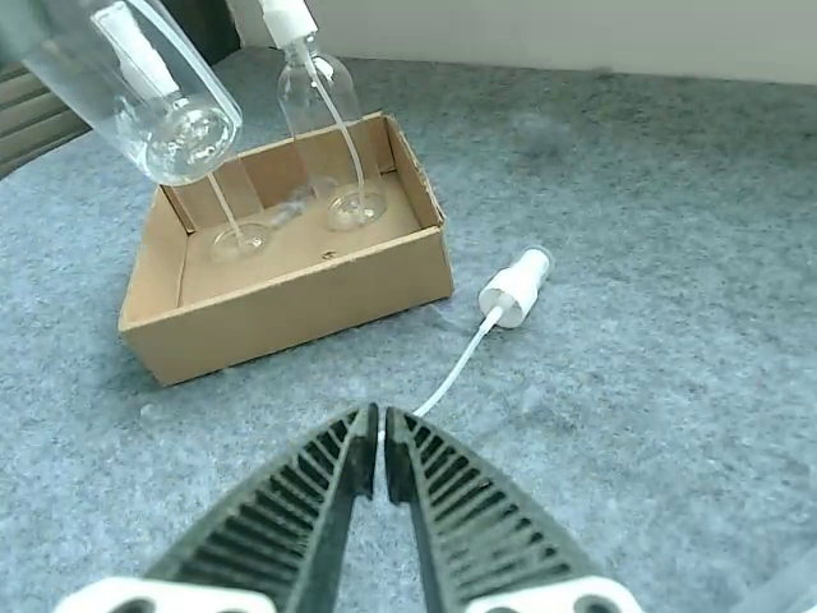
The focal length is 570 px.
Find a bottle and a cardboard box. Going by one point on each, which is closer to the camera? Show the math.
Bottle: at (315, 88), depth ≈ 30.1 cm
Cardboard box: at (197, 316), depth ≈ 25.6 cm
Depths: 25.6 < 30.1
Answer: cardboard box
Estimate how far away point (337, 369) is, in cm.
26.9
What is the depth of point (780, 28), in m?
0.36
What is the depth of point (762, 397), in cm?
21.4
